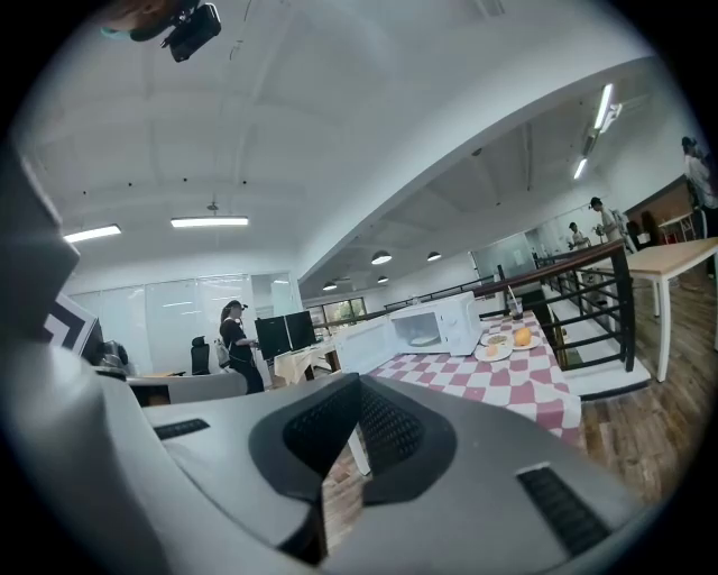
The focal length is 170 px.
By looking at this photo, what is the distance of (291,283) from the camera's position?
3642mm

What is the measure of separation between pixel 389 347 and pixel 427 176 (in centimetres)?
158.7

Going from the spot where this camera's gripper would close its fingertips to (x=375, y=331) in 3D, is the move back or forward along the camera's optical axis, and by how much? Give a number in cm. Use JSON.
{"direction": "forward", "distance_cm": 76.2}

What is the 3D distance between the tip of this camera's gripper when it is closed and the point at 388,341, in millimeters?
858

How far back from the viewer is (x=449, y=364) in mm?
607

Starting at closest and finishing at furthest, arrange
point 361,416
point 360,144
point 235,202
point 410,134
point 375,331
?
point 361,416 → point 375,331 → point 410,134 → point 360,144 → point 235,202

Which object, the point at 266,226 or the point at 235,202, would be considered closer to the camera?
the point at 235,202

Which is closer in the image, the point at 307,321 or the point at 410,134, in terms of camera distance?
the point at 410,134

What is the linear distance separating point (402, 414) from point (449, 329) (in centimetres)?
72.8

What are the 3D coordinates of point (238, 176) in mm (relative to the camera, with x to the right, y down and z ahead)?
(-1790, -1649, 1940)

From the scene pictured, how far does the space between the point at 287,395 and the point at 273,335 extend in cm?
207.8

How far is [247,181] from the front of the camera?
210.2 centimetres

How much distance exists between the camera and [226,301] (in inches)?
111.52

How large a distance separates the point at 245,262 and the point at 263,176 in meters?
1.80

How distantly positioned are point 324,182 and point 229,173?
4.714ft

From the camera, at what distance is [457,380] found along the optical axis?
18.91 inches

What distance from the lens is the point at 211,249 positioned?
2.78m

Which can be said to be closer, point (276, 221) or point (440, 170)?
point (440, 170)

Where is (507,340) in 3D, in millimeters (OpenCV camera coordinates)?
(641, 229, 572)

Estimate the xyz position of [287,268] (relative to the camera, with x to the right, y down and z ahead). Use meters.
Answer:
(-1.603, -0.421, 3.649)

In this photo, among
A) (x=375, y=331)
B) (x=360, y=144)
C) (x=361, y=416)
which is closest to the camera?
(x=361, y=416)

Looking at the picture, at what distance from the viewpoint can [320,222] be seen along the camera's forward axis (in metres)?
2.71

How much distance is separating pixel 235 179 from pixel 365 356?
114.27 inches

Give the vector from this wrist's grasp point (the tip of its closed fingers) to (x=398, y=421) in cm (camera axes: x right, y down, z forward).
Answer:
(2.5, 0.7, -4.3)

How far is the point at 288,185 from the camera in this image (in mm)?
2442

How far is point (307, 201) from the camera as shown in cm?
287.3

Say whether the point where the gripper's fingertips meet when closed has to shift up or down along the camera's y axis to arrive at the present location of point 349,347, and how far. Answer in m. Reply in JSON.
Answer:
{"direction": "down", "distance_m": 0.220}
